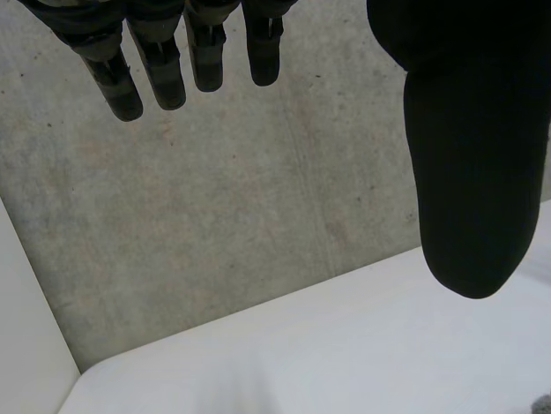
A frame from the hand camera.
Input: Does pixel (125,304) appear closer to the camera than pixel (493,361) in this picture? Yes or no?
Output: no
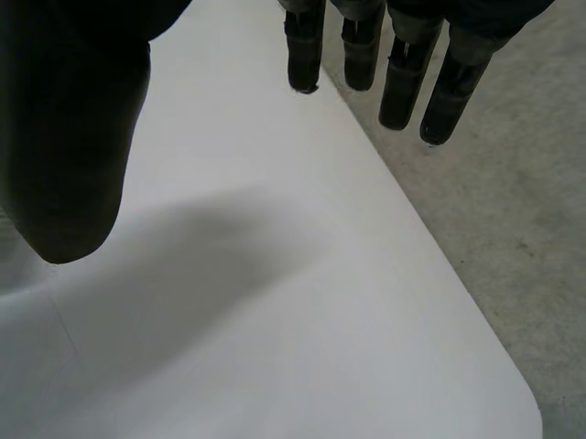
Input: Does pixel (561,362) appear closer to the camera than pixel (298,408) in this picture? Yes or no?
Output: no
